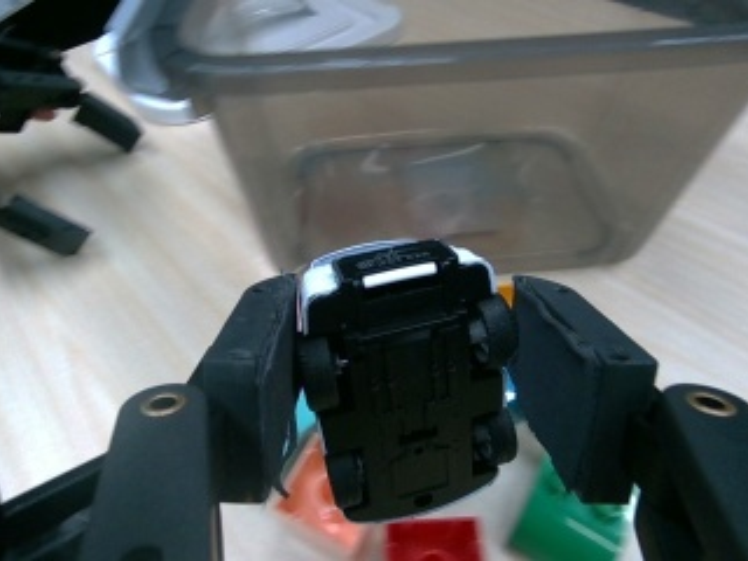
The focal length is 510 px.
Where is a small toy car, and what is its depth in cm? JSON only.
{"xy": [407, 330], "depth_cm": 9.1}
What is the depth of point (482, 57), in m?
0.146
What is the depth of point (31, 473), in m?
0.206
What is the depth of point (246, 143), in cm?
17.9
